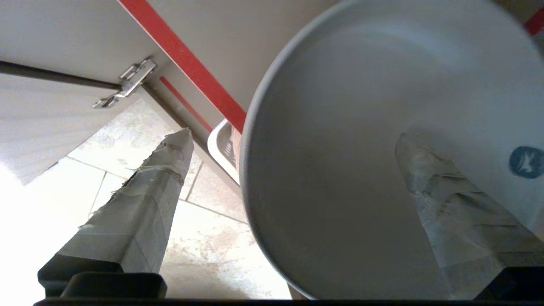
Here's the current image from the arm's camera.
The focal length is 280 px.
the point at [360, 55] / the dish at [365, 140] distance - 3.4 cm
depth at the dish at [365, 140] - 11.5 cm
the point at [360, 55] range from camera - 10.2 cm
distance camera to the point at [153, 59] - 43.5 cm
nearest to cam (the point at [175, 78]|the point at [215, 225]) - the point at [175, 78]
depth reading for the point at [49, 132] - 37.5 cm
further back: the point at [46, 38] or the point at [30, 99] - the point at [30, 99]
